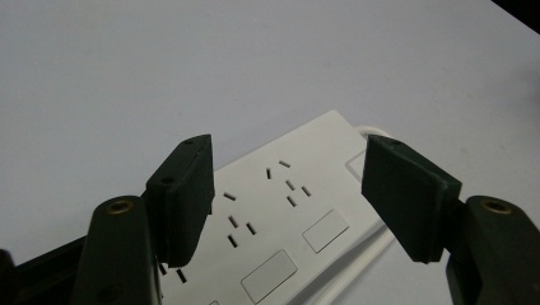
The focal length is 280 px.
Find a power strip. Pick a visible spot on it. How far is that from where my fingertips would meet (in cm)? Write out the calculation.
Where the fingertips would meet: pixel (293, 170), depth ≈ 11.4 cm
Power strip: pixel (293, 215), depth ≈ 16.8 cm
Ahead = object depth − fingertip depth = 16.8 − 11.4 = 5.4 cm
Right of the fingertips ≈ 0.5 cm
Down from the fingertips ≈ 3.1 cm
Total distance = √(ahead² + right² + down²) = √(5.4² + 0.5² + 3.1²) = 6.2 cm
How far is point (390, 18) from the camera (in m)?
0.363
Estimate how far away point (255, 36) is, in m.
0.292
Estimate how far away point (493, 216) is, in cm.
6.6
